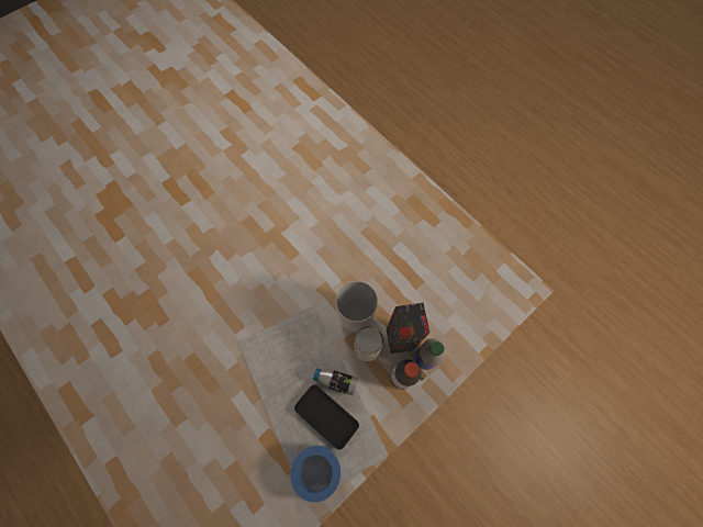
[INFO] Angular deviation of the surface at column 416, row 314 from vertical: 90°
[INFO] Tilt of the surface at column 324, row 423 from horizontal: 0°
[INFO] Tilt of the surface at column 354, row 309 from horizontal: 1°
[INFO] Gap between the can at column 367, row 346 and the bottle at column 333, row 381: 5 cm
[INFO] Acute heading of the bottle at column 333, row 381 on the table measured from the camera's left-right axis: 17°
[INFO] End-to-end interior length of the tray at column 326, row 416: 15 cm
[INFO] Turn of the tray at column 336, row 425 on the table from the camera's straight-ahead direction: 52°
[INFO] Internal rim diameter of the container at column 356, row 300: 10 cm
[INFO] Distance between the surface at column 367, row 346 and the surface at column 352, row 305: 18 cm
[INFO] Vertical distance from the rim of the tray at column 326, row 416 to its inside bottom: 1 cm
